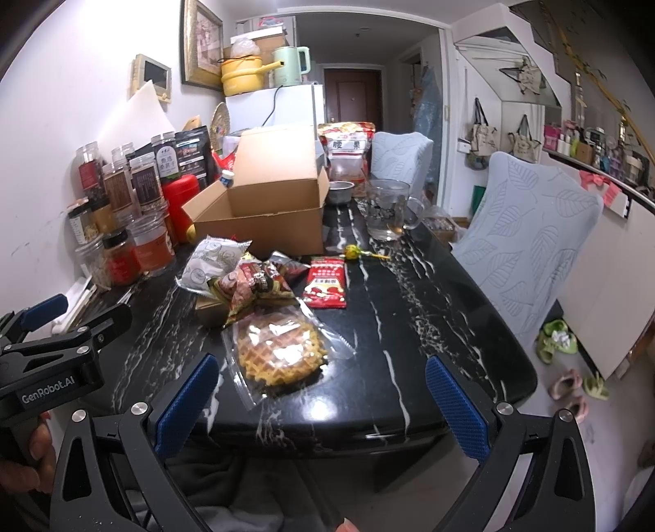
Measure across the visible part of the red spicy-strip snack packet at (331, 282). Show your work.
Physical size ≈ 5.5 cm
Endpoints: (307, 283), (345, 282)
Size in pixels = √((345 − 307)² + (283 − 282)²) = 38 px
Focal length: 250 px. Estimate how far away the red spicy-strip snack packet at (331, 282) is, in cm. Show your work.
Depth = focal length × physical size / size in pixels = 250 × 5.5 / 38 = 36.2 cm
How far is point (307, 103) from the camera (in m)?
1.048
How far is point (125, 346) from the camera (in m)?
0.274
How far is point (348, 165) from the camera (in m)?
0.683
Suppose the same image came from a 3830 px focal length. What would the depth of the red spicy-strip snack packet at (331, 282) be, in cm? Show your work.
Depth = focal length × physical size / size in pixels = 3830 × 5.5 / 38 = 554.3 cm
